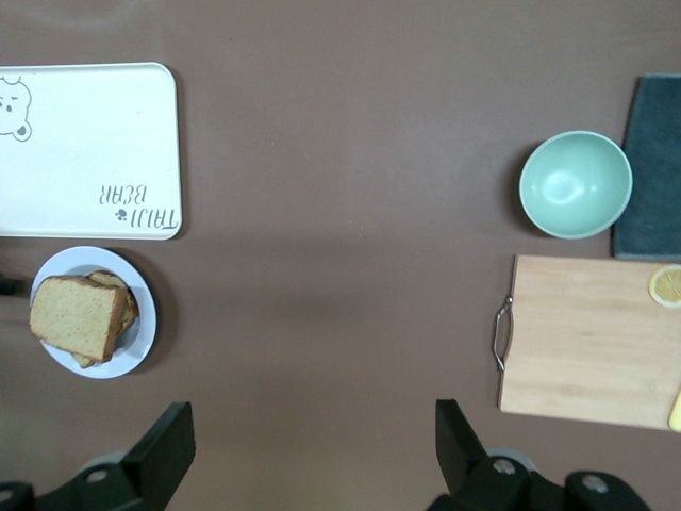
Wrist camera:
- Report the point-to-point distance between the surface at (70,384) and the surface at (105,65). Answer in m. A rough figure will do.
- around 0.54m
- Report the point-to-point distance between the surface at (431,397) and the surface at (394,493). Answer in m. A rough figure will do.
- around 0.18m
- Report the point-to-point distance between the surface at (133,491) and the surface at (464,431). Answer in m. A rough figure will do.
- around 0.09m
- Guess how far the surface at (42,97) is from the lens. Answer in m. A rough figure will do.
- around 0.65m
- Say the depth of the surface at (431,397). Answer in m. A rough figure will do.
- around 0.63m
